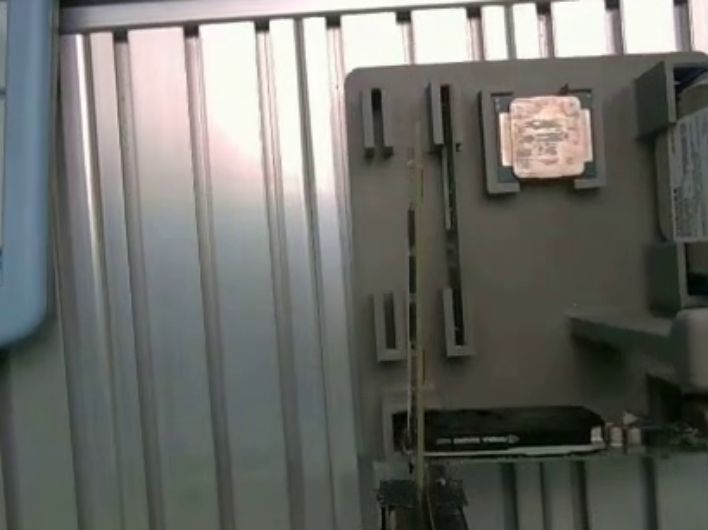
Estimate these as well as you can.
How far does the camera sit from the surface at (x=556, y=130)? 35.9 centimeters.
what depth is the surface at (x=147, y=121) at 38.5 centimeters.
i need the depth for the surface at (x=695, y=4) 38.1 centimeters.
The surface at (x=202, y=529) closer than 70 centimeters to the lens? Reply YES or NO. YES.
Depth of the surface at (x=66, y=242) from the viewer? 38.5 centimeters.
